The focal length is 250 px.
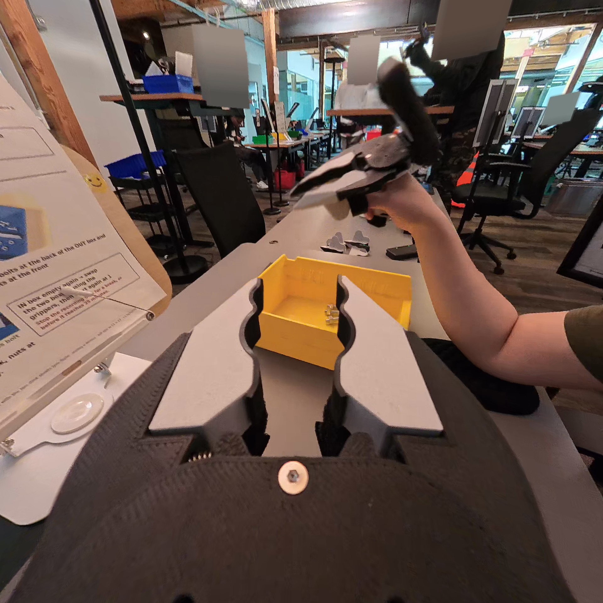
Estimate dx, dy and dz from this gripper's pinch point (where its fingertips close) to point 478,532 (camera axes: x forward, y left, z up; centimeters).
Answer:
(-11.0, -3.1, -5.4)

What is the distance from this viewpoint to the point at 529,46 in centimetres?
474.3

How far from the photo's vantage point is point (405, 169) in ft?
1.01

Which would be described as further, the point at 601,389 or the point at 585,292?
the point at 585,292

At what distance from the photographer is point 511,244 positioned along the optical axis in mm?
2529

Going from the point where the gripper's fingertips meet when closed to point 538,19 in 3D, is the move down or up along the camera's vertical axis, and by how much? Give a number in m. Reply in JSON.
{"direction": "up", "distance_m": 4.837}

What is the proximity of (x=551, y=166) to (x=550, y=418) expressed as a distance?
2.15m

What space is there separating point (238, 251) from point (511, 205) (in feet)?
6.75

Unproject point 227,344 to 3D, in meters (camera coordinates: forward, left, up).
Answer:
(0.088, 0.026, -0.015)

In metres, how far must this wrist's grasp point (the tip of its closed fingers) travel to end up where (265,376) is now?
0.32

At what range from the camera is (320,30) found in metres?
4.88

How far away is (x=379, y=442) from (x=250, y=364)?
43mm

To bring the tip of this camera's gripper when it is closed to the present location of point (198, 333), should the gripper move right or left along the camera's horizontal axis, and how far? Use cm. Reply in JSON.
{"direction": "left", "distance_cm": 3.7}

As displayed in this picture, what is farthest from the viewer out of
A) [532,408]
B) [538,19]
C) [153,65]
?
[538,19]

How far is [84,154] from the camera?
2.25 m

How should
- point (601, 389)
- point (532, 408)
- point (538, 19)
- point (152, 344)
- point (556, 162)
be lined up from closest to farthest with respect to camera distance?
point (601, 389), point (532, 408), point (152, 344), point (556, 162), point (538, 19)

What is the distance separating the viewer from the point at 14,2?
5.638ft

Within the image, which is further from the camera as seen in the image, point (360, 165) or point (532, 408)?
point (532, 408)

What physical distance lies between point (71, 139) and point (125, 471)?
316.0cm

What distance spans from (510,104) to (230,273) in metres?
1.89

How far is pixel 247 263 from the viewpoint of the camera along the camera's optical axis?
77.5 cm

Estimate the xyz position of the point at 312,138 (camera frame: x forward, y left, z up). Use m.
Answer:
(4.982, -0.220, 3.207)

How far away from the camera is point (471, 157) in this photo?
6.043 feet

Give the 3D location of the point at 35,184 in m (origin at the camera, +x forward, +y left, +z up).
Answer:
(0.268, 0.281, 0.124)

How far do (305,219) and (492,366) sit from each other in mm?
979

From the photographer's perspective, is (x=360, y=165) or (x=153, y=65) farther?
(x=153, y=65)

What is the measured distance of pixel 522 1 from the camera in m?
3.99
